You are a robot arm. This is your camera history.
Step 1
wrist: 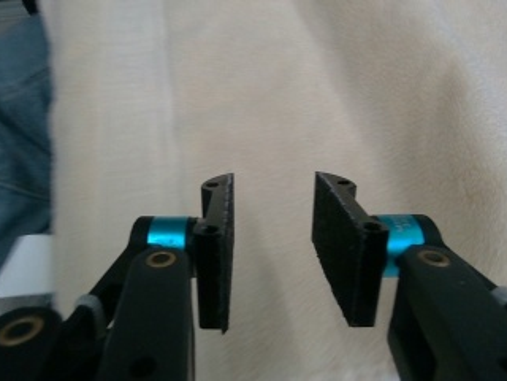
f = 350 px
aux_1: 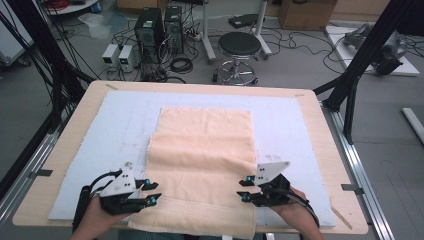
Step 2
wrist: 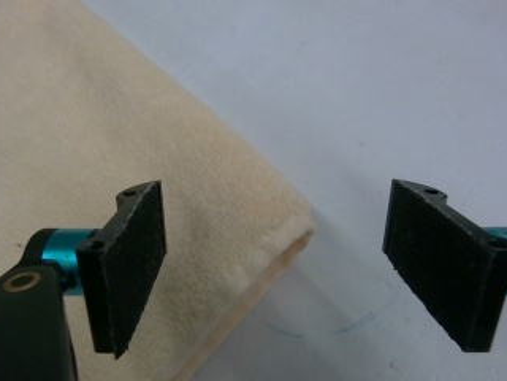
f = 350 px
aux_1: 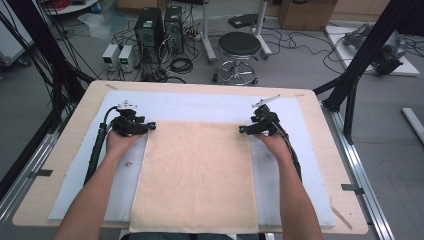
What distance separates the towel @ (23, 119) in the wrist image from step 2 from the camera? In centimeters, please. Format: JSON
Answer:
{"result_cm": 15.3}
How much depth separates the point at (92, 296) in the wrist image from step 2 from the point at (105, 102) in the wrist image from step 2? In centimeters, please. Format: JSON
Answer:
{"result_cm": 8.3}
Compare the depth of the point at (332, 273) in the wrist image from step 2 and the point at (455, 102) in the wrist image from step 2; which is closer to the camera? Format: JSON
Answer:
{"result": "point at (332, 273) in the wrist image from step 2"}
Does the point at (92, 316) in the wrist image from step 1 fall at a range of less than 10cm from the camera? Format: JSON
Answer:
{"result": true}
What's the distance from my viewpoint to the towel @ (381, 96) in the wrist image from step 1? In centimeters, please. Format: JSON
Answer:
{"result_cm": 20.6}
